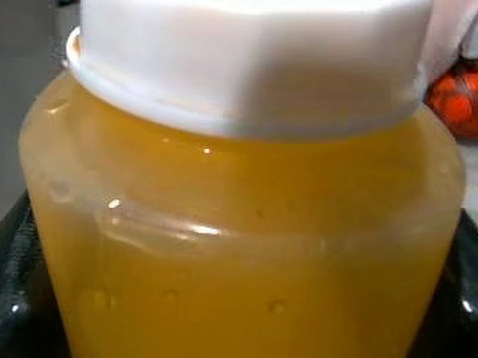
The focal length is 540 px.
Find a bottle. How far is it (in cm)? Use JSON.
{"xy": [198, 51], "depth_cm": 5.3}
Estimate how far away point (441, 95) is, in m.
1.396
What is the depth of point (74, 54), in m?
0.064
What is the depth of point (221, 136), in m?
0.056
